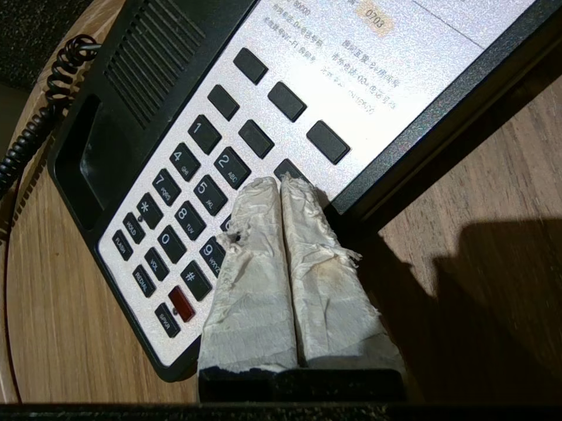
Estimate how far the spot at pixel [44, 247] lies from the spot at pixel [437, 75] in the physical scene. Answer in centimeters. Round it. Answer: 27
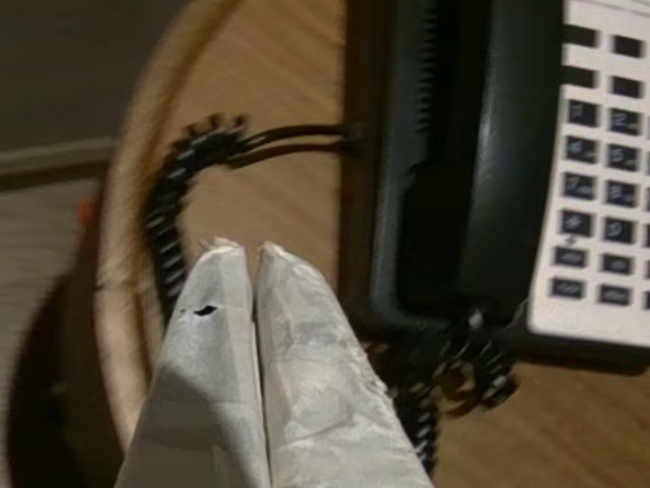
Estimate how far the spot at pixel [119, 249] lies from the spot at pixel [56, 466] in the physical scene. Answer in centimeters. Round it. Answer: 61
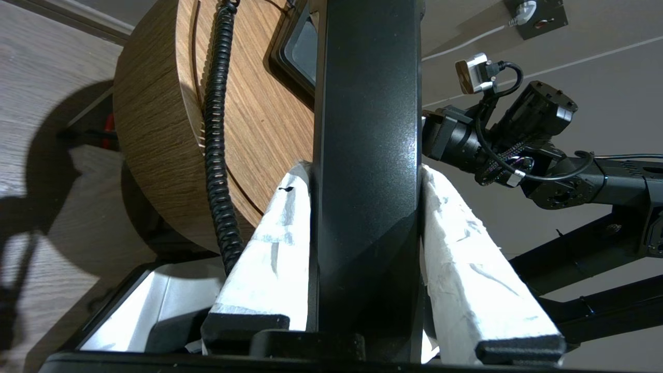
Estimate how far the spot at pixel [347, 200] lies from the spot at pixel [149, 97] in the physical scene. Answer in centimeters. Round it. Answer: 28
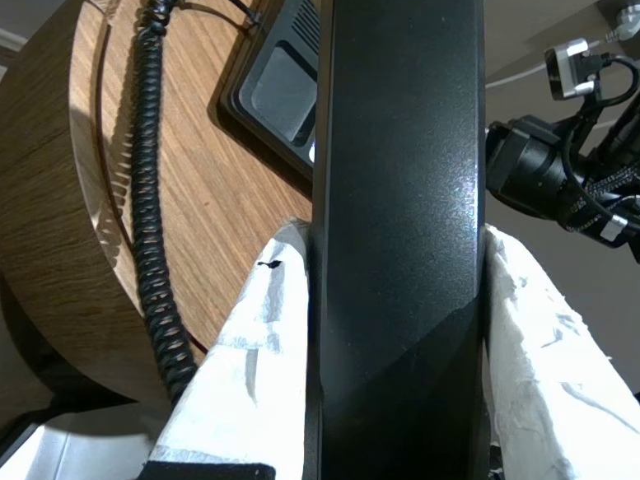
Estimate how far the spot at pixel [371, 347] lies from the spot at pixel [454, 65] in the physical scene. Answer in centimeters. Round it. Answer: 5
